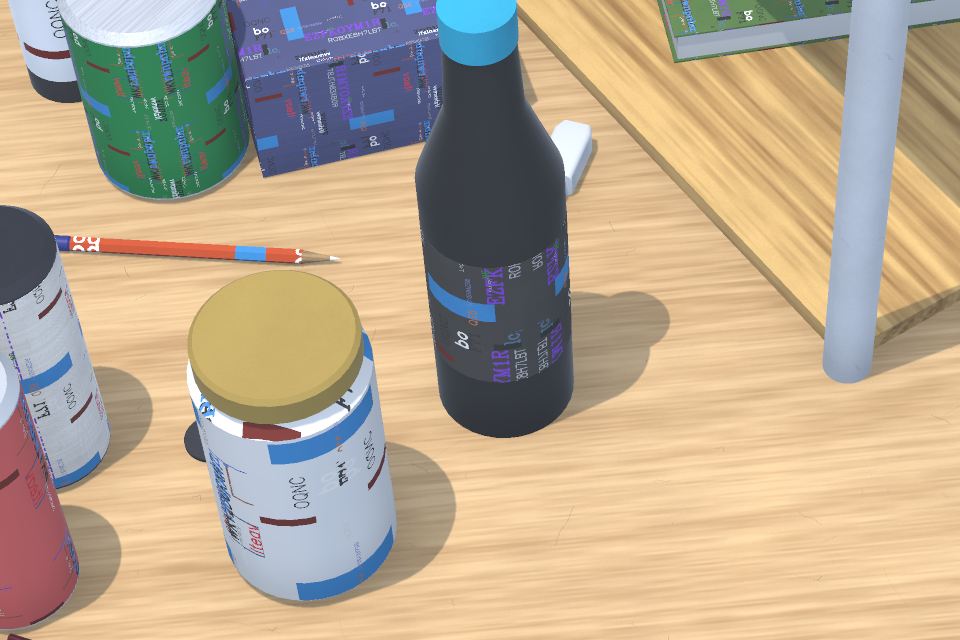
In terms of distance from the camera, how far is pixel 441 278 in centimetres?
101.5

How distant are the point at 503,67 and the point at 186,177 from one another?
10.95 inches

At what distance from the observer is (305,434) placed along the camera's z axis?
94.5cm

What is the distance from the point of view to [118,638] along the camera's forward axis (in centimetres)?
103.2

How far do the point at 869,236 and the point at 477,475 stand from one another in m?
0.20

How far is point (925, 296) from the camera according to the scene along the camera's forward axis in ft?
3.64

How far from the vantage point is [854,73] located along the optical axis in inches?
37.36

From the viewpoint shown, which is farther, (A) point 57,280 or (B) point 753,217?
(B) point 753,217

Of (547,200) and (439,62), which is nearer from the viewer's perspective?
(547,200)

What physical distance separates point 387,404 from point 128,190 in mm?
179

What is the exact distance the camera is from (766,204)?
3.768 feet

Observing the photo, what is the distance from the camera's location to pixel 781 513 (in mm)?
1052

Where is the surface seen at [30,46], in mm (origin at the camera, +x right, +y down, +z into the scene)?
(-217, -132, 1203)

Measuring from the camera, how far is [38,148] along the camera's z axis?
3.968 feet

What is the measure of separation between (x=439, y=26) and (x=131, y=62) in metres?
0.23

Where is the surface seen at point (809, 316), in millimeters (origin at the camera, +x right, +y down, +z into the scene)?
(147, -2, 1111)

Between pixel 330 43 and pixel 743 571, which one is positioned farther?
pixel 330 43
